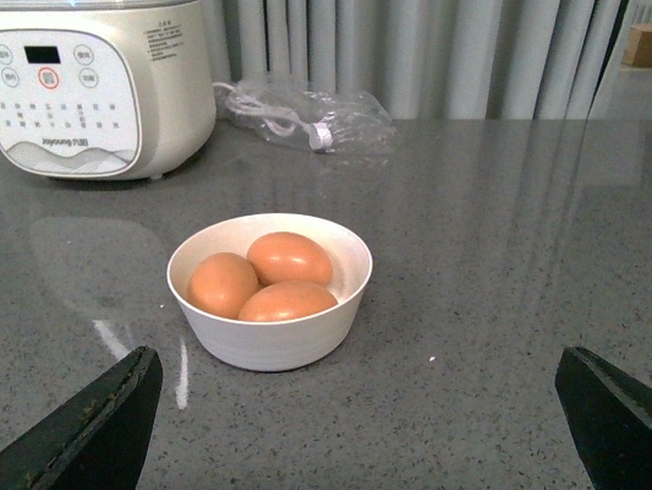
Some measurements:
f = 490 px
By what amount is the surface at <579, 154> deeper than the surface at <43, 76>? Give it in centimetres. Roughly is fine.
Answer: 16 cm.
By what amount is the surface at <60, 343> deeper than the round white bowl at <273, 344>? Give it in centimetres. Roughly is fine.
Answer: 4 cm.
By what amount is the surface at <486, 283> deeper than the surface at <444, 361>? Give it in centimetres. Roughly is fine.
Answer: 7 cm.
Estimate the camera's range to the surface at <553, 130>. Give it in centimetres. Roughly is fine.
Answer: 67 cm.
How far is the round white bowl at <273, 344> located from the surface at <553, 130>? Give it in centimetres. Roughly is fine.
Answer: 58 cm.
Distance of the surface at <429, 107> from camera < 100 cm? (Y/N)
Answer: Y.
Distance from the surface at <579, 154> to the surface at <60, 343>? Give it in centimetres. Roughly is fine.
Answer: 57 cm.
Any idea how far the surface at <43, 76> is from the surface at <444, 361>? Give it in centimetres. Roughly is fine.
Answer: 41 cm.
